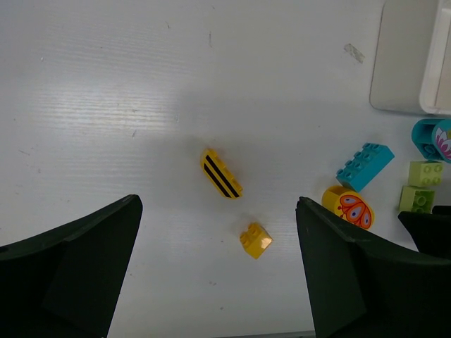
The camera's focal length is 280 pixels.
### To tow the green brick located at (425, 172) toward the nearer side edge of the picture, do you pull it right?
yes

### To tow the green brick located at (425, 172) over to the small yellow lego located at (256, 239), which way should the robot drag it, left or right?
left

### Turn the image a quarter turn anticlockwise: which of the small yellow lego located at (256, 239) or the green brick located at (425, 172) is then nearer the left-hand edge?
the green brick

